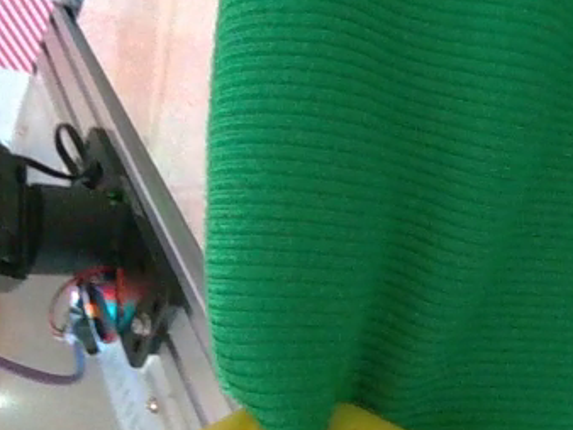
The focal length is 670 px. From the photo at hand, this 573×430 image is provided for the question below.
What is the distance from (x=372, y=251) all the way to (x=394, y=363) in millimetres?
18

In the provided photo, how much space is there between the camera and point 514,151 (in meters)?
0.094

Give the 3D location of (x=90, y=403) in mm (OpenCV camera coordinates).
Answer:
(-146, 141, 501)

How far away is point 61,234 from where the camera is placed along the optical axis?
0.427 meters

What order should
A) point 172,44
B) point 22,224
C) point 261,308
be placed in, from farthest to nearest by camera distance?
point 172,44
point 22,224
point 261,308

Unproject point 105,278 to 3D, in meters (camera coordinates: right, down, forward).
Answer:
(-0.125, 0.044, 0.462)

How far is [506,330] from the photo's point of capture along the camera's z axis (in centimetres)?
9.9

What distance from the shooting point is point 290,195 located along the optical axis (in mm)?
79

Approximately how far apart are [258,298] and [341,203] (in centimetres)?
1.5

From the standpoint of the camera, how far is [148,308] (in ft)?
1.378

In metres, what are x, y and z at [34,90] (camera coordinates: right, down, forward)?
(-0.263, -0.130, 0.692)

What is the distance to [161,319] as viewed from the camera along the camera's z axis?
16.13 inches

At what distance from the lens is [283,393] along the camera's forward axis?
3.11 inches

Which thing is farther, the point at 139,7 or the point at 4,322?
the point at 4,322

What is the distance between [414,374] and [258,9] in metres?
0.054

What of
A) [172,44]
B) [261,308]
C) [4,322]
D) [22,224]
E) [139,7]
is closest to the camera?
[261,308]

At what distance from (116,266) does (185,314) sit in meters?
0.082

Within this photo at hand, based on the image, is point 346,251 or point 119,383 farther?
point 119,383

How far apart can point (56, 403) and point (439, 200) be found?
539mm

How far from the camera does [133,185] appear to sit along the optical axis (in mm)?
476

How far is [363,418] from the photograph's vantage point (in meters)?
0.086

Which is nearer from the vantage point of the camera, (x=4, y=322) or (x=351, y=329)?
(x=351, y=329)

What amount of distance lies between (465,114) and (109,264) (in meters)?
0.395
